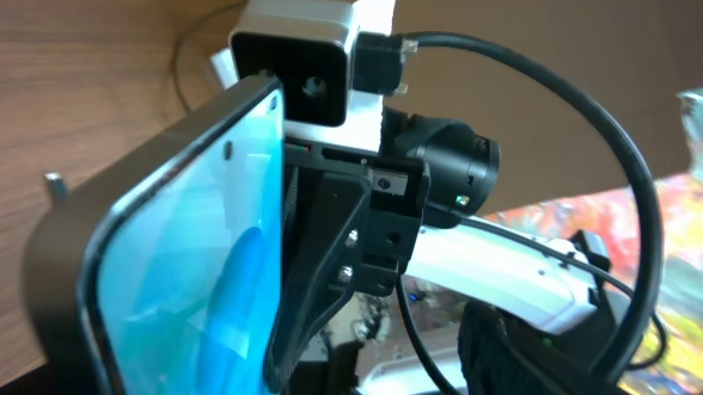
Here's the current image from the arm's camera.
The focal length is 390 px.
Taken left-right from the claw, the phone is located 2.0 centimetres to the left.
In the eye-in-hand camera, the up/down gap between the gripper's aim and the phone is 4.4 centimetres up.
